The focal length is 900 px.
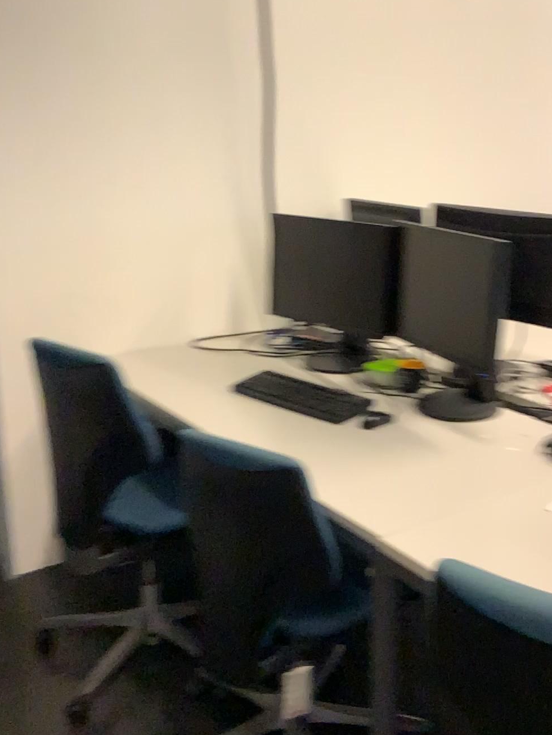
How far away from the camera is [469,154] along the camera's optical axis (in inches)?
152

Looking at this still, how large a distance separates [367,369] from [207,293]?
0.79 meters

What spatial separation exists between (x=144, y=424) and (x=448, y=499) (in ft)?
2.82

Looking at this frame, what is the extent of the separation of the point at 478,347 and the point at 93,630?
1.46m

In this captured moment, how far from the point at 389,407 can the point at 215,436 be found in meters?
0.53

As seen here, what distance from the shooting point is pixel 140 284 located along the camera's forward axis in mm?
3201

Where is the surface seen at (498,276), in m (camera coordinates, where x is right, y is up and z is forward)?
(0.58, 0.24, 2.32)

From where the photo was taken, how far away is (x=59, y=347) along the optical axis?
98.4 inches

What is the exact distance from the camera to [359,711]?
237 cm

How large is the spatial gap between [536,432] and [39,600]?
5.62 ft

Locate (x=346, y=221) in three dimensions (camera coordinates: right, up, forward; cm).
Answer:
(24, 50, 303)

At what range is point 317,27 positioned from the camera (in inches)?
131

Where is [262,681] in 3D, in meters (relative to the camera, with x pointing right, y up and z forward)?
(-0.03, -0.79, 2.32)

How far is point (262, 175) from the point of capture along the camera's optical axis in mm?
3356

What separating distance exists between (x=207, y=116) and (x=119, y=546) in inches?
60.0

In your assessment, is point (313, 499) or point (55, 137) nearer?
point (313, 499)

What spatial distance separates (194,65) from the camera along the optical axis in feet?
10.2

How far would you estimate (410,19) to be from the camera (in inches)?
139

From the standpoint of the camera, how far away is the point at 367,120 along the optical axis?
355 cm
